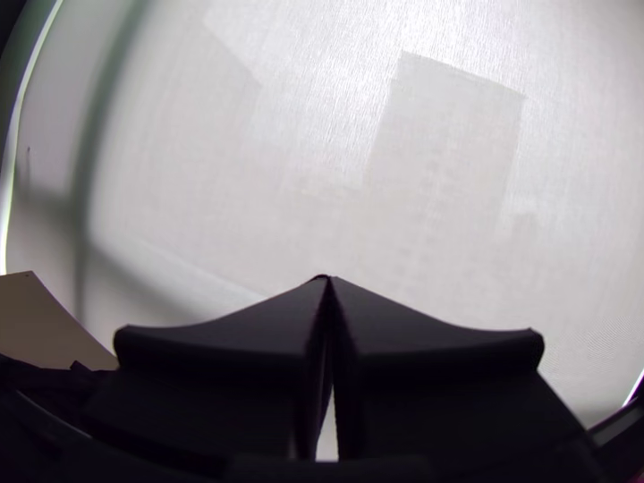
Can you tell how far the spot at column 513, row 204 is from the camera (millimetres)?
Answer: It's 381 mm away.
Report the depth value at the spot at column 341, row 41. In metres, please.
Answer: 0.392 m, roughly.
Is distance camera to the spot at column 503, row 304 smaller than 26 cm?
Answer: No.
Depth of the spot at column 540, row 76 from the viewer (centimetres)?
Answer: The camera is 33.5 cm from the spot at column 540, row 76.
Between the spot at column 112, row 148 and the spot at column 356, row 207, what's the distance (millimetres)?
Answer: Roughly 501 mm in a straight line.
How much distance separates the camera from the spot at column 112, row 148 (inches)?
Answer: Somewhere near 19.7 in.
